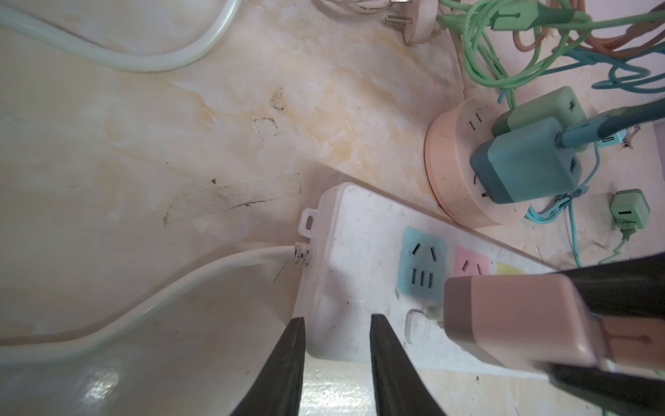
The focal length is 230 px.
Operator: Taking the gripper as zero, is the teal adapter at (521,162)'s sideways error toward the camera's right or left?
[A] right [B] left
Robot: [A]
Operator: If the photo were cut vertically halfway between the teal adapter at (521,162) and the white power strip at (352,231), would the white power strip at (352,231) be on the left or right piece?
[A] left [B] right
Robot: [A]
